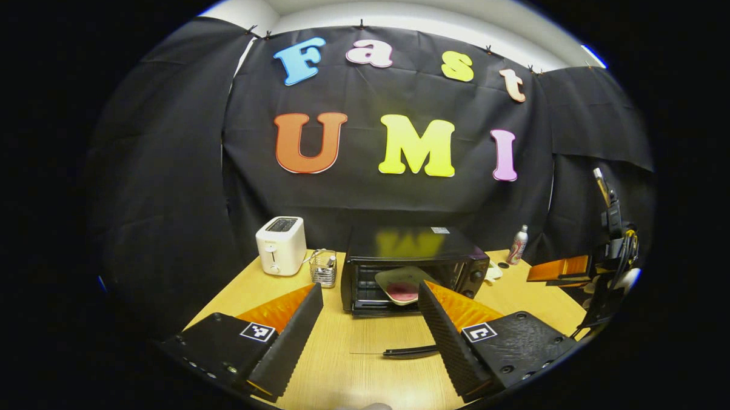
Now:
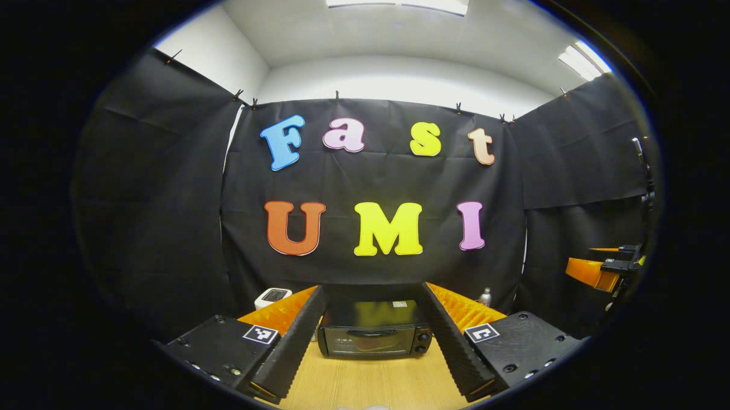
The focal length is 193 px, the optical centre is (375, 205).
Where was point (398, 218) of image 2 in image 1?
[429, 134]
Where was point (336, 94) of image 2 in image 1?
[360, 22]
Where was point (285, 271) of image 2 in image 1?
[296, 194]
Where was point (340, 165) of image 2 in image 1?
[365, 78]
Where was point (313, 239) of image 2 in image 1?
[332, 152]
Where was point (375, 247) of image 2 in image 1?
[403, 164]
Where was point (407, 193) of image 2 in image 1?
[439, 111]
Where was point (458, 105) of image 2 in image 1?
[488, 47]
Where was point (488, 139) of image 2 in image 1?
[519, 80]
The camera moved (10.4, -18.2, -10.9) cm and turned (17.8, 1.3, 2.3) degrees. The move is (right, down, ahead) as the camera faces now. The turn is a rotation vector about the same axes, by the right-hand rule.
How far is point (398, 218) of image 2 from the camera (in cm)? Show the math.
Same point in image 1: (429, 134)
Lens distortion: too large to triangulate
Estimated depth ≈ 101.5 cm
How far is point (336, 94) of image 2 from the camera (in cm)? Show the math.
Same point in image 1: (360, 22)
Lens distortion: too large to triangulate
Estimated depth ≈ 111.3 cm
